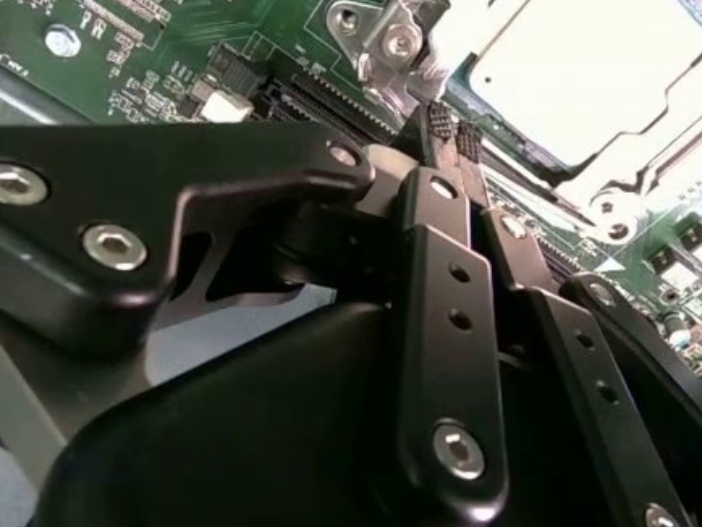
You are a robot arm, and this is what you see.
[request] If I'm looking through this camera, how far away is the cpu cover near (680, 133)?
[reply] 15.4 centimeters
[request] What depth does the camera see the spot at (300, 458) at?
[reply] 6.9 centimeters
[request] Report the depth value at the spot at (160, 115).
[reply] 17.1 centimeters
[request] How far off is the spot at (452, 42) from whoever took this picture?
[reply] 14.5 centimeters
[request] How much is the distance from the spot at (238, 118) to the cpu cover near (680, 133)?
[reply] 10.6 centimeters
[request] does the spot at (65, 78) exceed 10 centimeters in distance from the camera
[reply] yes
